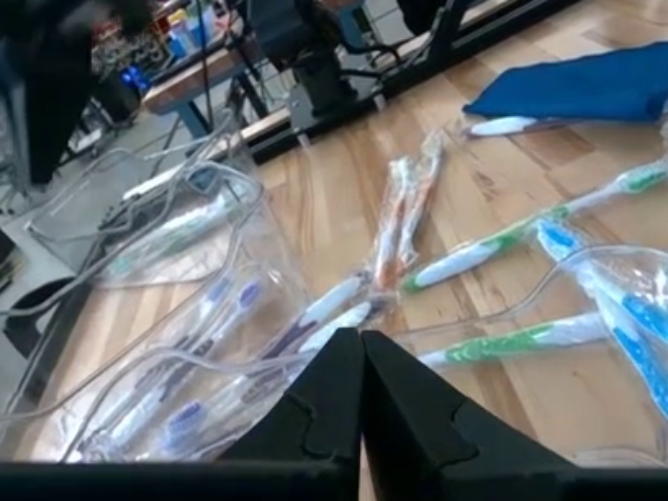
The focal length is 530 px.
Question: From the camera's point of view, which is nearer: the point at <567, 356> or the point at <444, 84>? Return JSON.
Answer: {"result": "point at <567, 356>"}

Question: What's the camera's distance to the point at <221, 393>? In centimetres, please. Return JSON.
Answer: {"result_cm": 35.8}

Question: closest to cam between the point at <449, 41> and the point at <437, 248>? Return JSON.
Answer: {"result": "point at <437, 248>"}

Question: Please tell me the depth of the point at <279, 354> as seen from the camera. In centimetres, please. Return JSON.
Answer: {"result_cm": 36.8}

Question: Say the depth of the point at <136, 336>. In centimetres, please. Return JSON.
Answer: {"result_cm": 51.5}

